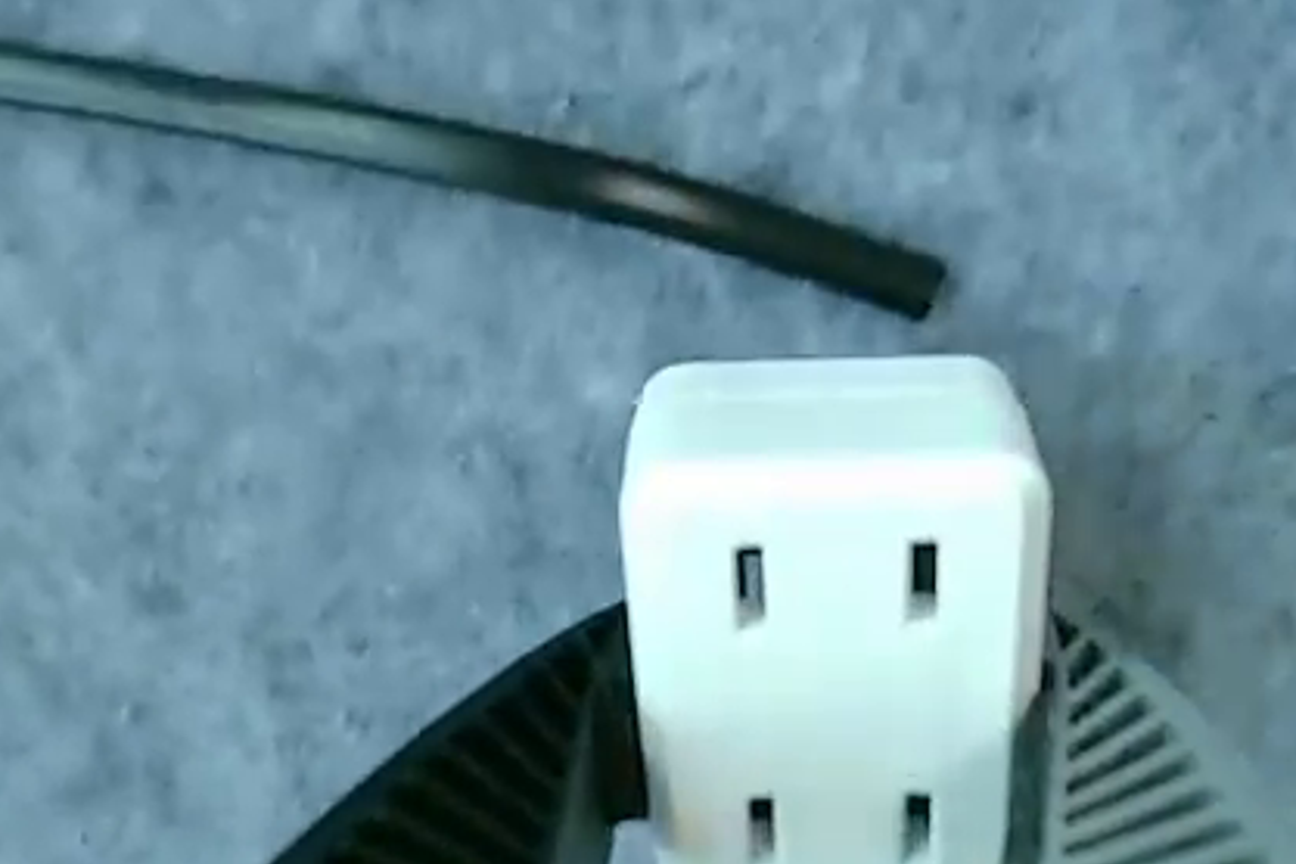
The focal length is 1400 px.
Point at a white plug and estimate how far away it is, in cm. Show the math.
Position in the image: (834, 517)
Opposite edges: (635, 674), (1039, 674)
Span in the image = 1039 - 635 = 404 px
Real span ≈ 3.2 cm
Depth = focal length × real span / span in the image = 1400 × 3.2 / 404 = 11.1 cm
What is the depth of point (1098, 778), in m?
0.10
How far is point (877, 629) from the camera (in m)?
0.11
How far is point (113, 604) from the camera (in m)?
0.14
